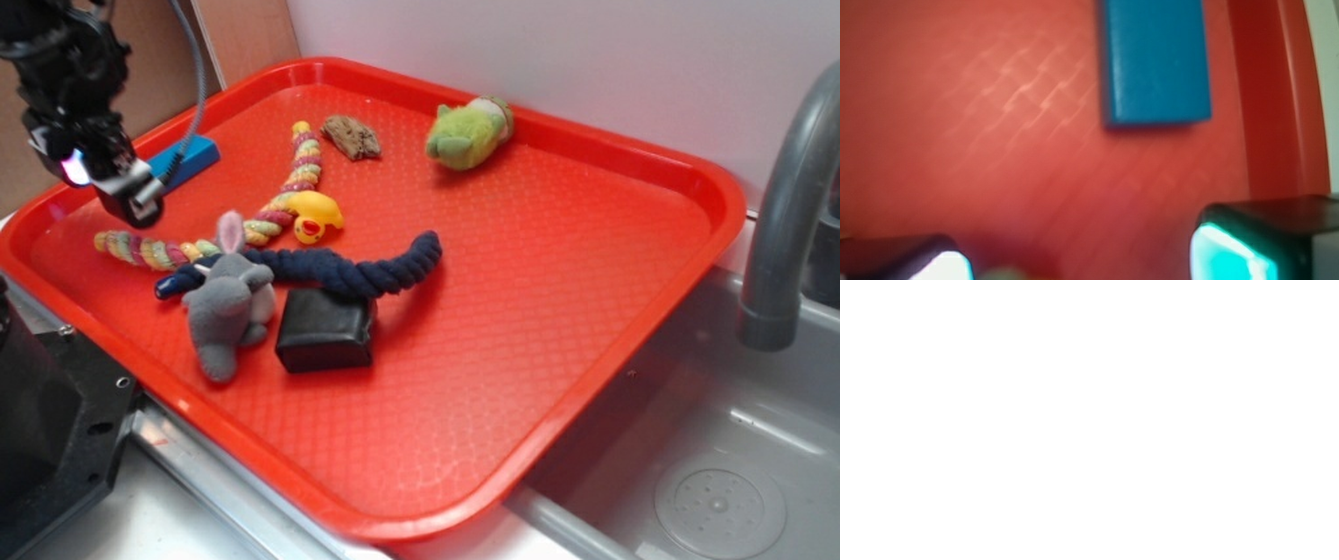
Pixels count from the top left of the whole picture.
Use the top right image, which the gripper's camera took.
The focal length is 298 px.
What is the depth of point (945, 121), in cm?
9.5
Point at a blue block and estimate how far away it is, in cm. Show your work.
Pixel: (1153, 22)
Opposite edges: (1100, 28), (1203, 22)
Size in the image = √((1203 − 1100)² + (28 − 22)²) = 103 px
Real size ≈ 3.2 cm
Depth = focal length × real size / size in the image = 298 × 3.2 / 103 = 9.3 cm
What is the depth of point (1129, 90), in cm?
8.5
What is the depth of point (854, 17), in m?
0.093
